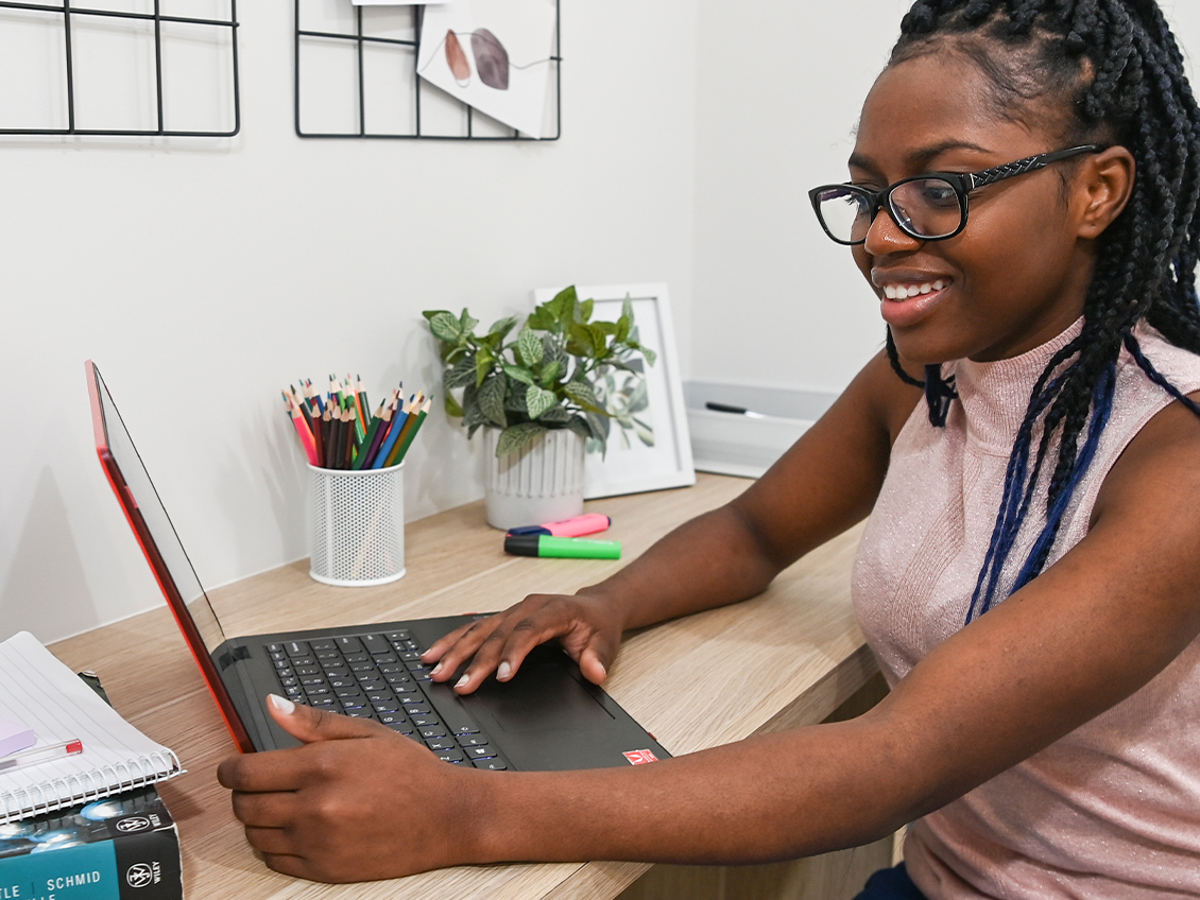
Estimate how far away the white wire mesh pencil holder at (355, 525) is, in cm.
115.9
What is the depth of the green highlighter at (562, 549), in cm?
124.1
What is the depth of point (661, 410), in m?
1.52
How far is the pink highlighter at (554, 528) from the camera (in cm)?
131.2
